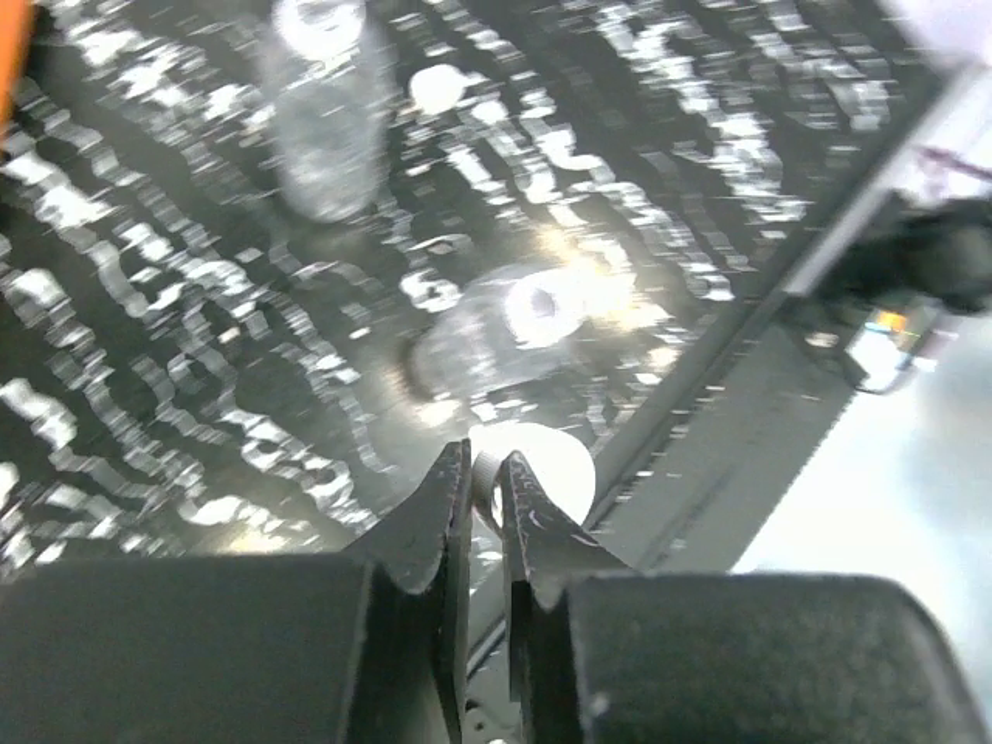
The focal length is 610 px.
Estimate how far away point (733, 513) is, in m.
0.52
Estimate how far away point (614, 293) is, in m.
0.51
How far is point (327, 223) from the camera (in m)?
0.45
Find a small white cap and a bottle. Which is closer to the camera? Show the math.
Small white cap: at (439, 86), depth ≈ 48.3 cm
Bottle: at (507, 329), depth ≈ 29.2 cm
Comparison: 29.2 < 48.3
Closer to the camera: bottle
